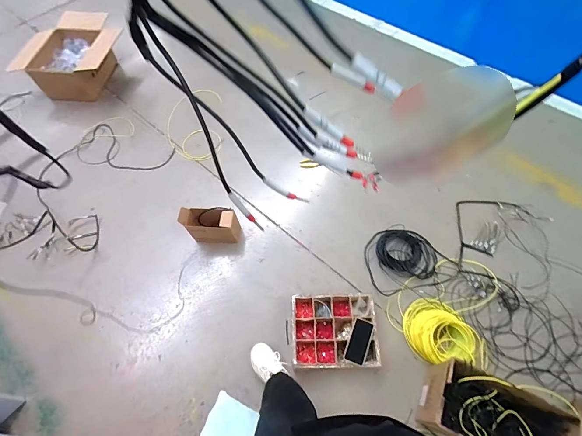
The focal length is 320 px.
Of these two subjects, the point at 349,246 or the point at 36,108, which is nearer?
the point at 349,246

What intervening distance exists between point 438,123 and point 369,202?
0.525 m

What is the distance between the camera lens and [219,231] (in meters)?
1.483

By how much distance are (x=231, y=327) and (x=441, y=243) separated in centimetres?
101.3

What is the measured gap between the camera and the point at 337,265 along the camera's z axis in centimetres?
149.4

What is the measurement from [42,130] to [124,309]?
1.481 meters

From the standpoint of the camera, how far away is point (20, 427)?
1.183 metres

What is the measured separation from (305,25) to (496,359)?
2.018 meters

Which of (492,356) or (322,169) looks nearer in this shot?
(492,356)

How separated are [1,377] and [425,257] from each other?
1815 mm

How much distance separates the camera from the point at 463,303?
1327 mm

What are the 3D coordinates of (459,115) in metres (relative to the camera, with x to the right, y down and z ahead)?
(0.784, -0.475, 1.487)

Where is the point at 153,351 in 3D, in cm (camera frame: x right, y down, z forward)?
(-56.0, 54.4, 130.5)

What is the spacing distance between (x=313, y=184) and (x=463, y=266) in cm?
78.8

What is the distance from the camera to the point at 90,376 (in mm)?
1289

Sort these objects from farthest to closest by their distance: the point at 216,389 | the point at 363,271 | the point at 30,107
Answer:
the point at 30,107 → the point at 363,271 → the point at 216,389

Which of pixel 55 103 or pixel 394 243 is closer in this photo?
pixel 394 243

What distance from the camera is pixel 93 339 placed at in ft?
4.403

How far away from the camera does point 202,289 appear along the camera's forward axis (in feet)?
4.639

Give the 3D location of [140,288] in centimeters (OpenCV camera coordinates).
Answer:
(-69.9, 32.8, 148.6)

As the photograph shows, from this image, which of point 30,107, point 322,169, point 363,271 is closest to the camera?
point 363,271

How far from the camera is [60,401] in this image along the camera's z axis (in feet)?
4.110

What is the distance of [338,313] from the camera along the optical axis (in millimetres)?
1299
